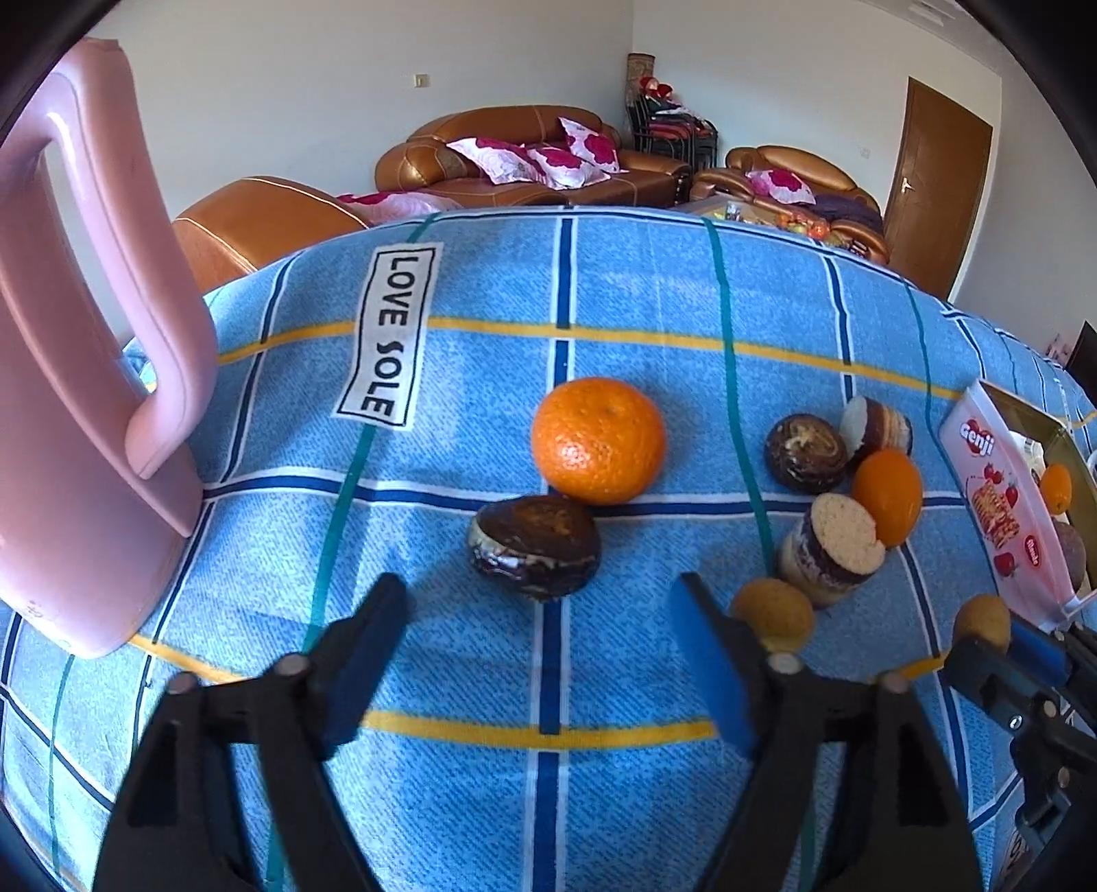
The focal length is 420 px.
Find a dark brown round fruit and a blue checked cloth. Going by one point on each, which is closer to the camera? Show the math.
Dark brown round fruit: at (539, 543), depth: about 11.4 cm
Blue checked cloth: at (474, 779), depth: about 8.8 cm
Depths: 8.8 < 11.4
Answer: blue checked cloth
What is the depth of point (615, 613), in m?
0.124
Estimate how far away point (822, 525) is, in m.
0.108
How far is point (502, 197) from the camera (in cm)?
149.9
